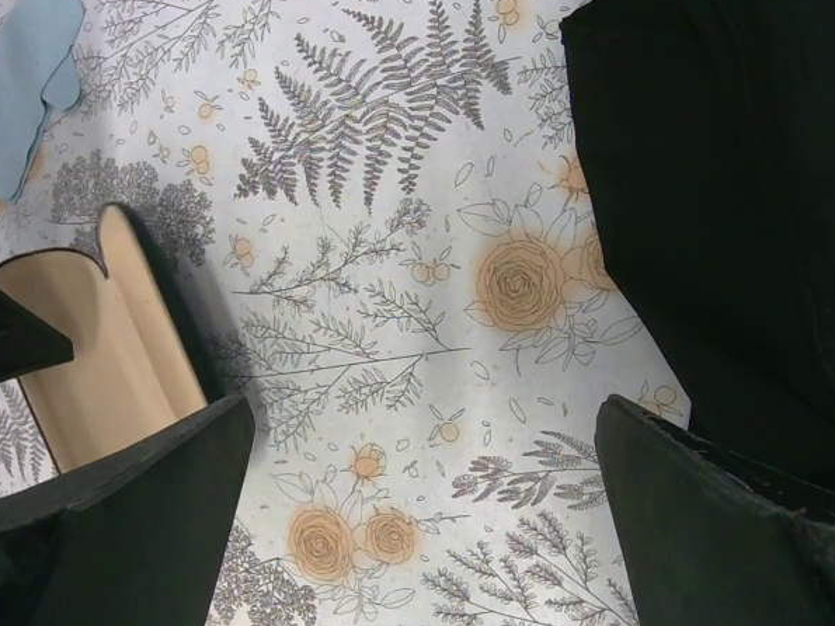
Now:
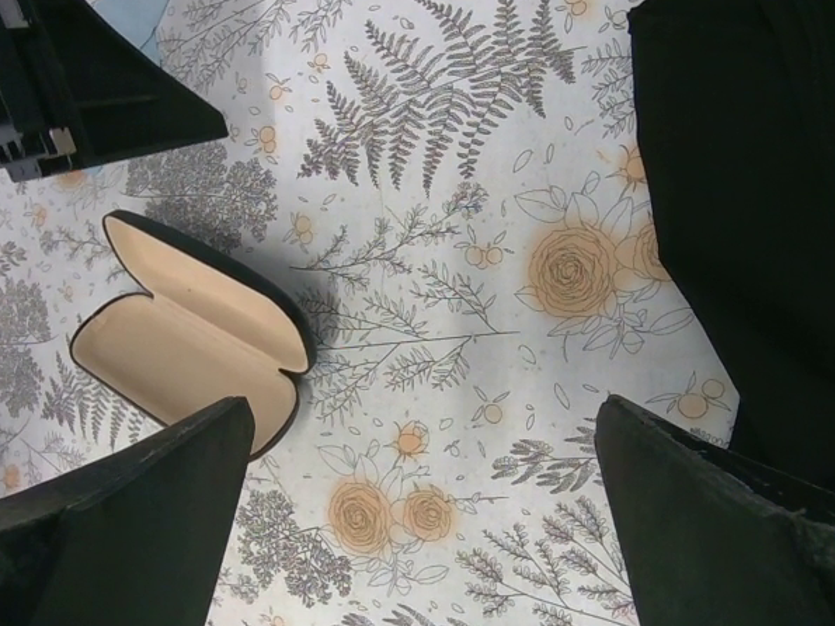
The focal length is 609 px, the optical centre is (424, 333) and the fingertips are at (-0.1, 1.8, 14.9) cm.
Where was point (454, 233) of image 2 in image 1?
[399, 250]
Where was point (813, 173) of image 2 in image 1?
[748, 179]
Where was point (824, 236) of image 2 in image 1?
[762, 241]
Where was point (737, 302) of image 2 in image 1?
[683, 309]
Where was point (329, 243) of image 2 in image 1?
[271, 265]
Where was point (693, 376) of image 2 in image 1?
[646, 384]
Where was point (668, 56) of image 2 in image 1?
[601, 65]
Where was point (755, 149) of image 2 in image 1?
[692, 157]
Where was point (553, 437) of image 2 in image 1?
[511, 452]
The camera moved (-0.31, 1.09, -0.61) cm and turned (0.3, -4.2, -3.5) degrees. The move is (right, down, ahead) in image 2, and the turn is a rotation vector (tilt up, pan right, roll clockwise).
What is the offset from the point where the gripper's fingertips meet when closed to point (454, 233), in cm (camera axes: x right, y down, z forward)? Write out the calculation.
Match in image 1: (399, 250)
Lens distortion: small
Without the rotation = (399, 250) rotated by (-0.3, 4.2, 3.5) degrees = (449, 253)
Parallax in y = 253 - 233 = 20 px
Pixels from centre = 253 - 333 = -80 px
Depth = (focal length * move down - pixels from centre * move ahead) / parallax = (609 * 1.09 - (-80) * (-0.61)) / 20 = (663.81 - 48.8) / 20 = 615.01 / 20 = 30.8 cm
Right of the camera = (x - centre x) * depth / focal length = (454 - 424) * 30.8 / 609 = 1.5 cm
Down from the camera = (y - centre y) * depth / focal length = (233 - 333) * 30.8 / 609 = -5.1 cm
From the fingertips = (right, down, depth) - fingertips = (1.5, -5.1, 30.8) - (-0.1, 1.8, 14.9) = (1.6, -6.9, 15.9) cm
Between the fingers? no
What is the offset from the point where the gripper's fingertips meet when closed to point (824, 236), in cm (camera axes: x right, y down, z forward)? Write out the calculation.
Match in image 1: (762, 241)
Lens distortion: small
Without the rotation = (762, 241) rotated by (-0.3, 4.2, 3.5) degrees = (828, 263)
Parallax in y = 263 - 236 = 27 px
Pixels from centre = 263 - 333 = -70 px
Depth = (focal length * move down - pixels from centre * move ahead) / parallax = (609 * 1.09 - (-70) * (-0.61)) / 27 = (663.81 - 42.7) / 27 = 621.11 / 27 = 23.0 cm
Right of the camera: about 15.3 cm
Down from the camera: about -3.7 cm
From the fingertips = (right, down, depth) - fingertips = (15.3, -3.7, 23.0) - (-0.1, 1.8, 14.9) = (15.4, -5.5, 8.1) cm
Between the fingers? no
